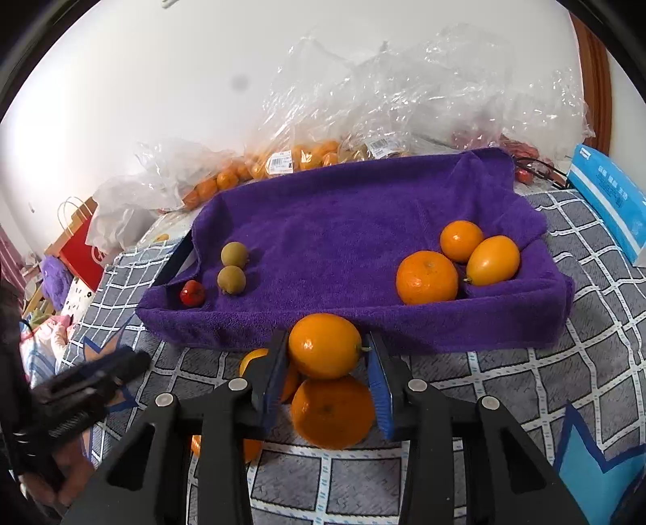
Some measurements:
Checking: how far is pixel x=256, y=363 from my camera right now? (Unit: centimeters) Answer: 9.1cm
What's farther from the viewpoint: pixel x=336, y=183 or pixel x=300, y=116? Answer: pixel x=300, y=116
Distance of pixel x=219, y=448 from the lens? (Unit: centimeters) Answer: 4.8cm
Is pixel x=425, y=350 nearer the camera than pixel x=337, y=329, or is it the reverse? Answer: pixel x=337, y=329
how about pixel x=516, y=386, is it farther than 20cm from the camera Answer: no
